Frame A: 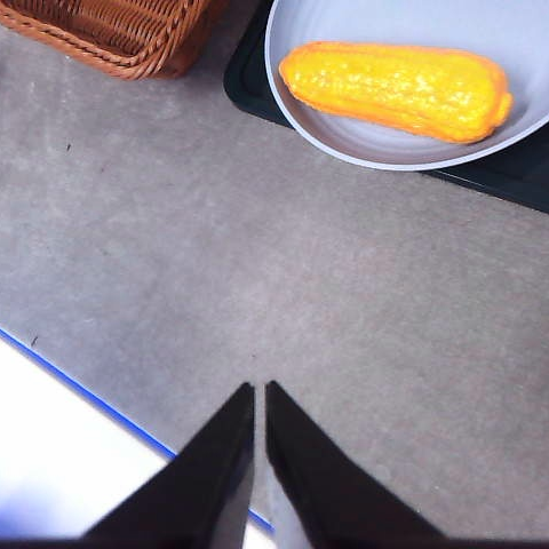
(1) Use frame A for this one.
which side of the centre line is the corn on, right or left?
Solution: right
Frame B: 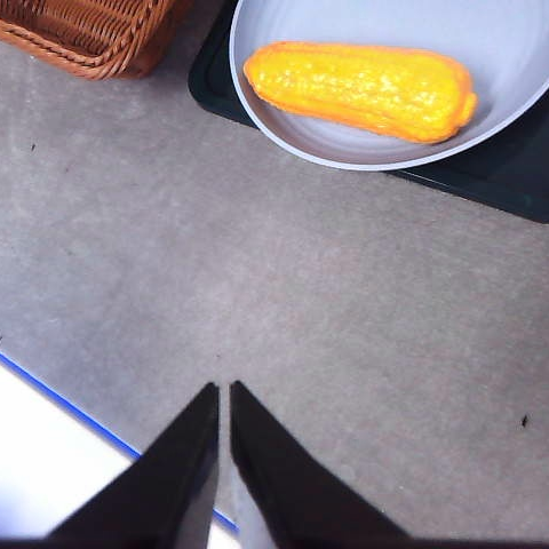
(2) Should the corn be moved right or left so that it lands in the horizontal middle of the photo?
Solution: left
